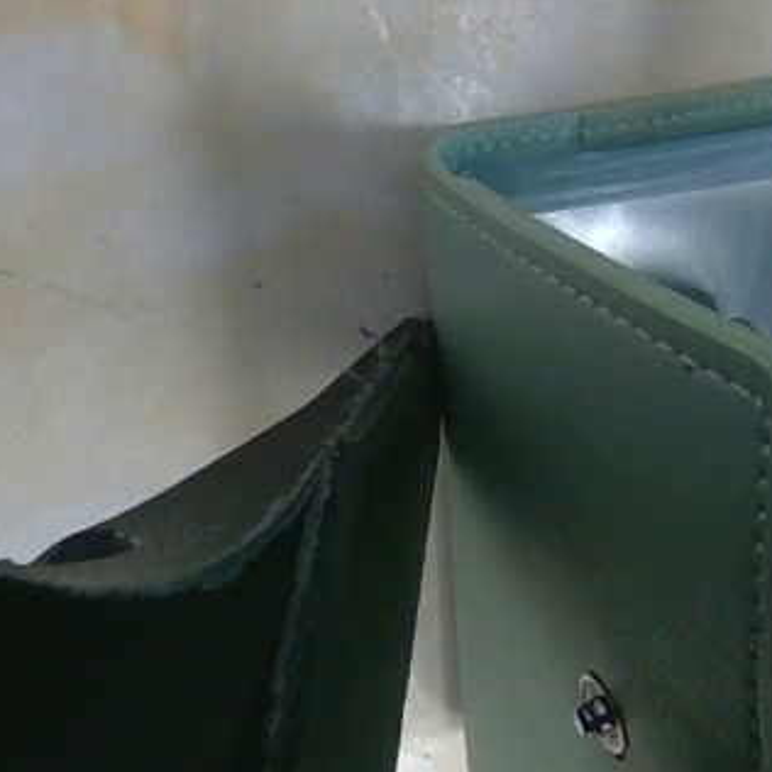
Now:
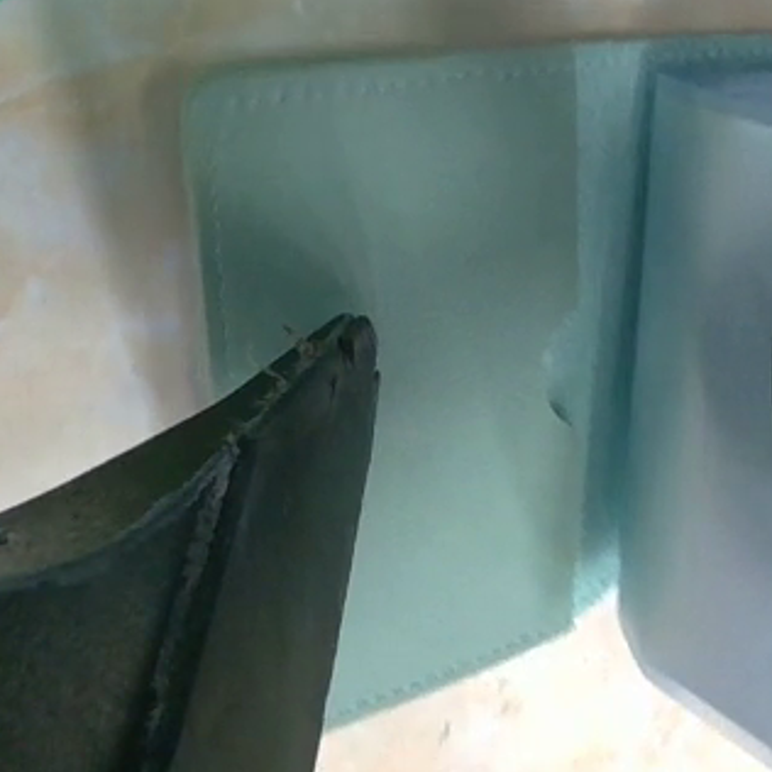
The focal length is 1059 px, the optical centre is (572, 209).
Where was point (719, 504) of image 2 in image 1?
out of view
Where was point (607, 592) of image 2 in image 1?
out of view
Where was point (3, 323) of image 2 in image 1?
out of view
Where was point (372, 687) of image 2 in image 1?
out of view
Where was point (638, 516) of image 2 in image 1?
out of view
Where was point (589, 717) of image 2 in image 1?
out of view
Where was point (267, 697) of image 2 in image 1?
on the gripper
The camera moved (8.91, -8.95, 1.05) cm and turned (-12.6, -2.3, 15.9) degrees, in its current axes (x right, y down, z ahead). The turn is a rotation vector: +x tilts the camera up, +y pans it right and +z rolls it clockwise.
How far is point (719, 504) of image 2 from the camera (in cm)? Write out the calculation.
Same point in image 1: out of view, so can't triangulate
Depth by eye ~ 17.4 cm
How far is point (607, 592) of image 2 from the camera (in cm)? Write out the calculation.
Same point in image 1: out of view, so can't triangulate
Depth by eye ~ 20.9 cm
